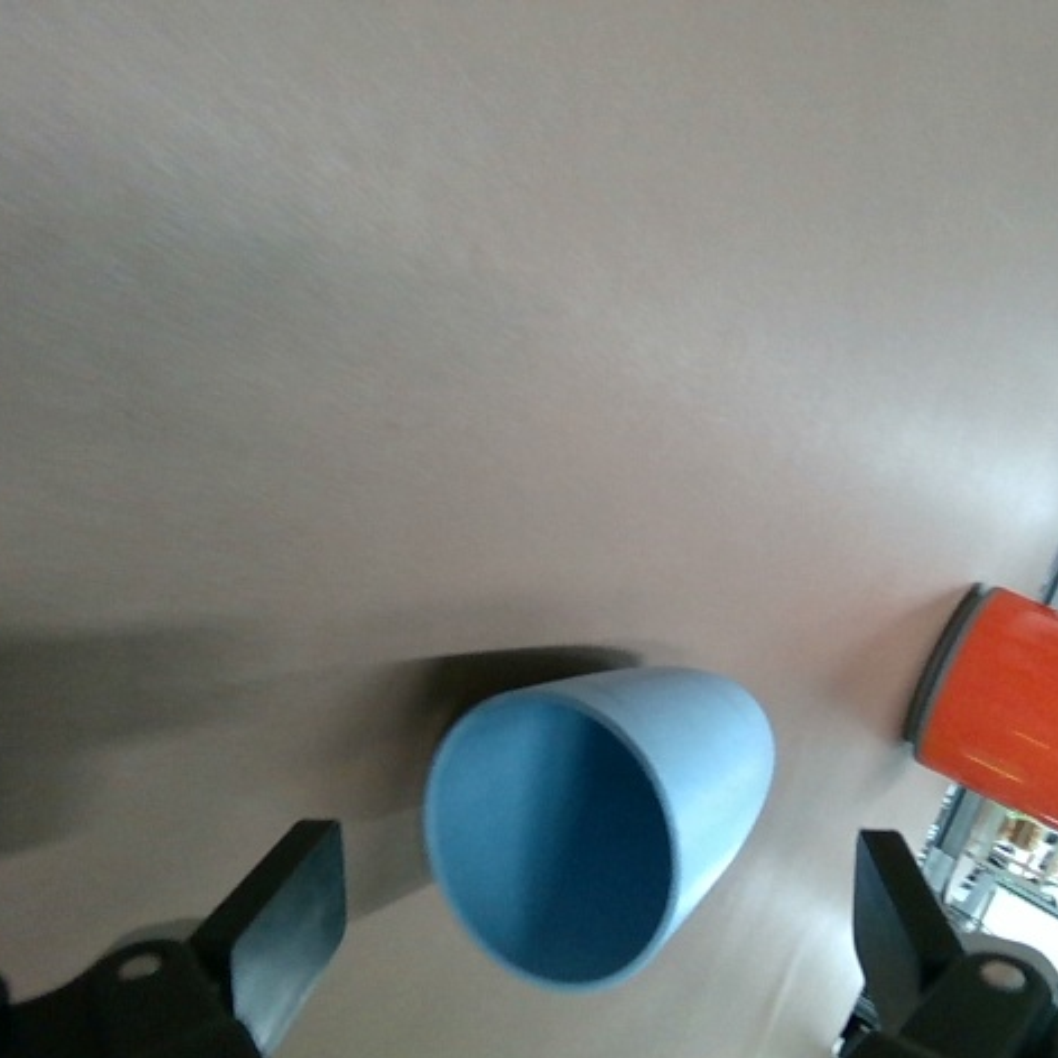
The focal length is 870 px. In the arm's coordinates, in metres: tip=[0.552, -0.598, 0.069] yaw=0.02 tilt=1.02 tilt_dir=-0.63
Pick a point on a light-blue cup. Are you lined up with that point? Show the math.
Light-blue cup: at (590, 805)
Where the gripper would land if it went straight down: (364, 711)
Error right in the image ≈ 0.051 m
Error up in the image ≈ -0.073 m
Image right, in the arm's axes = (cos(yaw), sin(yaw)) = (cos(0.02), sin(0.02)) = (1.000, 0.020)
Image up, in the arm's axes = (-sin(yaw), cos(yaw)) = (-0.020, 1.000)
Move = error right * image right + error up * image up = 0.051 * (1.000, 0.020) + (-0.073) * (-0.020, 1.000) = (0.052, -0.072) m
Goal = tip + move = (0.552, -0.598) + (0.052, -0.072) = (0.604, -0.670) m
Length of the move = sqrt(0.052^2 + (-0.072)^2) = 0.089 m
Lined up (within 0.02 m)? 0.089 >= 0.02, so no
